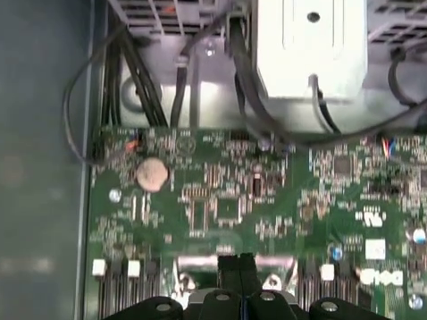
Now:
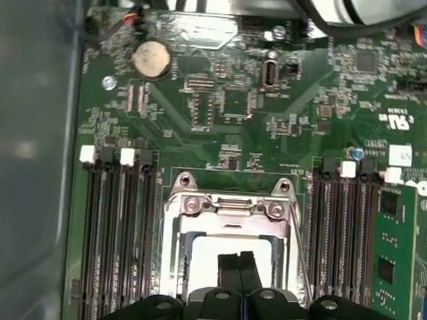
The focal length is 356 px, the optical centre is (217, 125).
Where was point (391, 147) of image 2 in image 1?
[367, 241]
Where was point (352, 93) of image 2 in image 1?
[331, 195]
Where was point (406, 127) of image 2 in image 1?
[380, 223]
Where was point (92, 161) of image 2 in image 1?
[103, 273]
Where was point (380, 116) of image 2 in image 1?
[357, 214]
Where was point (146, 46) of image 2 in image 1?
[146, 164]
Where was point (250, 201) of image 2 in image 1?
hidden
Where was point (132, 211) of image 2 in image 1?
hidden
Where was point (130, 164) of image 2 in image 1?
[136, 274]
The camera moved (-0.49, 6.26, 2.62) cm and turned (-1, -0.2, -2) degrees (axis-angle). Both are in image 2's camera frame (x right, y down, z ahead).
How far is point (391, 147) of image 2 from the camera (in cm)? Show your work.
In image 1: (367, 241)
Lens distortion: small
With the camera's turn undone = (367, 241) rotated by (1, 0.2, 2) degrees = (364, 239)
Shift in y = 239 - 147 = 92 px
Pixels from centre = 239 - 125 = 114 px
Depth = (focal length * move down - pixels from centre * move ahead) / shift = (356 * 6.26 - 114 * 2.62) / 92 = (2228.56 - 298.68) / 92 = 1929.88 / 92 = 21.0 cm
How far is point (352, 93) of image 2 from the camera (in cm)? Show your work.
In image 1: (331, 195)
Lens distortion: small
With the camera's turn undone = (331, 195) rotated by (1, 0.2, 2) degrees = (330, 193)
Shift in y = 193 - 93 = 100 px
Pixels from centre = 193 - 125 = 68 px
Depth = (focal length * move down - pixels from centre * move ahead) / shift = (356 * 6.26 - 68 * 2.62) / 100 = (2228.56 - 178.16) / 100 = 2050.4 / 100 = 20.5 cm
